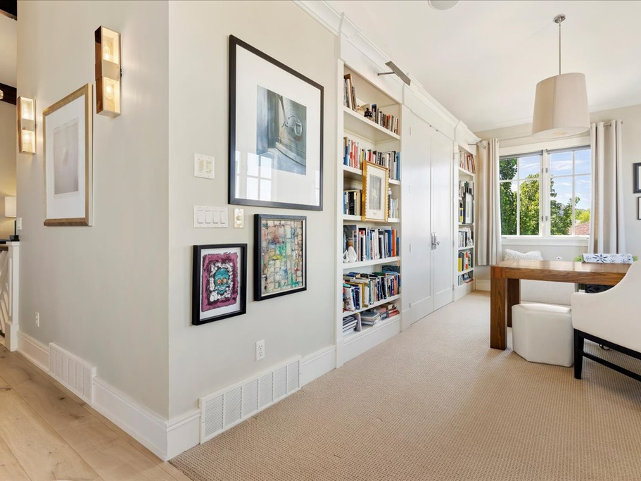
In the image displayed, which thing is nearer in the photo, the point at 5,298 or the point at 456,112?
the point at 5,298

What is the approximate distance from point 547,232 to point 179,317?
5880 millimetres

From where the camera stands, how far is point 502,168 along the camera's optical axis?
19.5 feet

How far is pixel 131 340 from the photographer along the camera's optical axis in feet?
5.66

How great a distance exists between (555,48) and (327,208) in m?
3.09

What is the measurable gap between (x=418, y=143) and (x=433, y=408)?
289cm

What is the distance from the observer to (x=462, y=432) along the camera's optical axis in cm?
179

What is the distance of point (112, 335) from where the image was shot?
1850 mm

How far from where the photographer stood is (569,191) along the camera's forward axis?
17.7 ft

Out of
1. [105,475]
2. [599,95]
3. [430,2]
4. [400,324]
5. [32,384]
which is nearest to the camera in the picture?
[105,475]

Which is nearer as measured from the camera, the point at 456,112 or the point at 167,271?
the point at 167,271

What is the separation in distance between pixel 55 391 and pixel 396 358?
2.47 m

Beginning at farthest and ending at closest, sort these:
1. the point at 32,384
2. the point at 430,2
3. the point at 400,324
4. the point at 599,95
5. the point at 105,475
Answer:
the point at 599,95, the point at 400,324, the point at 430,2, the point at 32,384, the point at 105,475

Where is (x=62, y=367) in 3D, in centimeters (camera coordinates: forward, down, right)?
(222, 86, -175)

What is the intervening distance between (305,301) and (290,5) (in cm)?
198

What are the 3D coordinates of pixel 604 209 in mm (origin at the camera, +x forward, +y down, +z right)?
(4945, -448, 4097)

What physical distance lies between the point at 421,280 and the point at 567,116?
6.91 feet

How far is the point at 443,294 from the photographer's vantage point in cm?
472

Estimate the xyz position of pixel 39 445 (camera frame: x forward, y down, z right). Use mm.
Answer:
(1606, 1007, -1385)

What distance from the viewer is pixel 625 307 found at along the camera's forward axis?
6.88 ft

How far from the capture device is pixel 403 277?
3.56 metres

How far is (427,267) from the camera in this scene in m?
4.18

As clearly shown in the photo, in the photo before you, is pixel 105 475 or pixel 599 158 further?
pixel 599 158
